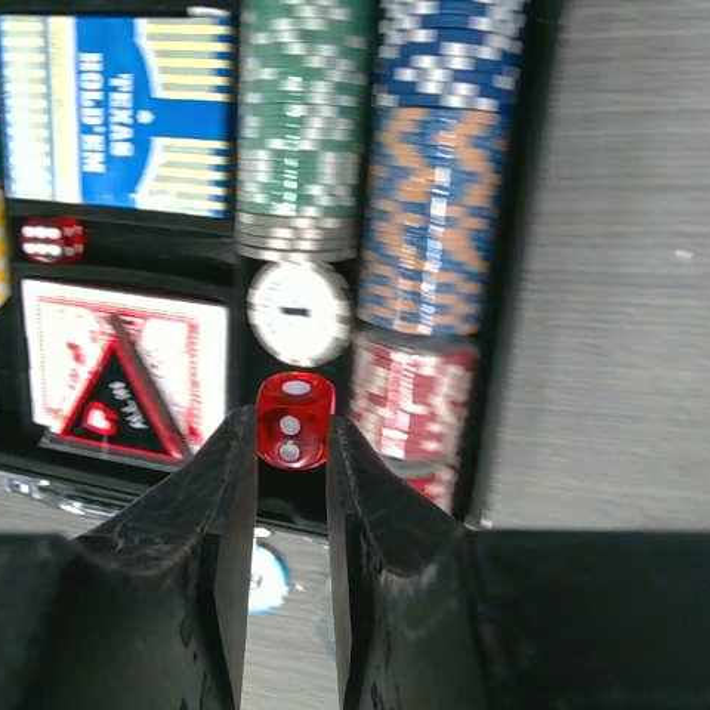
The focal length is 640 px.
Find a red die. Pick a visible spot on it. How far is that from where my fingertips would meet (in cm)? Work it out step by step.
Where the fingertips would meet: pixel (290, 429), depth ≈ 14.9 cm
Red die: pixel (298, 392), depth ≈ 13.5 cm
Ahead = object depth - fingertip depth = 13.5 - 14.9 = -1.4 cm
Right of the fingertips ≈ 0.2 cm
Down from the fingertips ≈ -0.9 cm
Total distance = √(ahead² + right² + down²) = √((-1.4)² + 0.2² + (-0.9)²) = 1.7 cm
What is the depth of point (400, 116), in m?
0.186
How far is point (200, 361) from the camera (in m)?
0.250
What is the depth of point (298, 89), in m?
0.189
